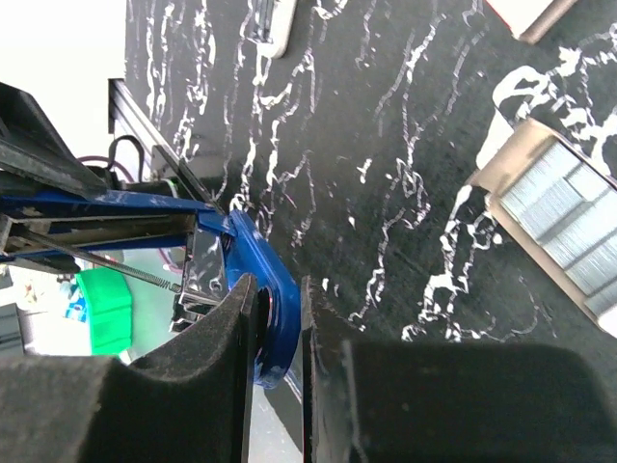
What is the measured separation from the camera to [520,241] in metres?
0.175

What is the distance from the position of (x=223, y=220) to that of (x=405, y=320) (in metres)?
0.121

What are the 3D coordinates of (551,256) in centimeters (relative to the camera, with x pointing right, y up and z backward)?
(9.9, -1.0, -17.0)

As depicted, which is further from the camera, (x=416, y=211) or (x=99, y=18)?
(x=99, y=18)

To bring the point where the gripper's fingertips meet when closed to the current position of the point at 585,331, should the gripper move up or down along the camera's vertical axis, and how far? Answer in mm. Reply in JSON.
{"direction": "down", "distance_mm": 22}

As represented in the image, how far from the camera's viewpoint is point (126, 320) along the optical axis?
2.652 feet

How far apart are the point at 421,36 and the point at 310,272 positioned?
17.5cm

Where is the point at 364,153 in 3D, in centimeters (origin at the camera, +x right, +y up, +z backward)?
(3.4, 4.7, -25.4)

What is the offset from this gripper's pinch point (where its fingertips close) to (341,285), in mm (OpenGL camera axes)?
(33, -18, -141)

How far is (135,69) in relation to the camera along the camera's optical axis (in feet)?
1.880

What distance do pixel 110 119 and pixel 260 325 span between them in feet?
2.225

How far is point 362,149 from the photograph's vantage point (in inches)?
10.05

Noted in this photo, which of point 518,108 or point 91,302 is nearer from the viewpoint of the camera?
point 518,108

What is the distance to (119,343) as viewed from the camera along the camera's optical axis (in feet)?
2.731

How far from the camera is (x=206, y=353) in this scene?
0.259ft

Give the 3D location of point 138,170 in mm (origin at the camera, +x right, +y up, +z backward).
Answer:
(-255, 91, -621)

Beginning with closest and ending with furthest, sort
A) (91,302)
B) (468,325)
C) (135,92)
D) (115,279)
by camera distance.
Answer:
(468,325), (135,92), (91,302), (115,279)

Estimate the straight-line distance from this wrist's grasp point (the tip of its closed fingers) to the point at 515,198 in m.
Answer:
0.108

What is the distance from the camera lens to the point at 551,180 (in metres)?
0.166

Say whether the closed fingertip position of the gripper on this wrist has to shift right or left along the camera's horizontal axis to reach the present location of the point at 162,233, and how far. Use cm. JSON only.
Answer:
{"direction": "left", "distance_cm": 6.6}

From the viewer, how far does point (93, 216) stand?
0.553 ft

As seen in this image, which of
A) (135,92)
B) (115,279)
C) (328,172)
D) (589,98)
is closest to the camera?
(589,98)

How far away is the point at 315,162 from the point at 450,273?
0.123 m

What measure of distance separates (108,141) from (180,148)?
0.994ft

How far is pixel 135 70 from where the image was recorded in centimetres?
57.3

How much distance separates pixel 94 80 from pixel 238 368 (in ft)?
2.264

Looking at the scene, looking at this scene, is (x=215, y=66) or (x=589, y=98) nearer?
(x=589, y=98)
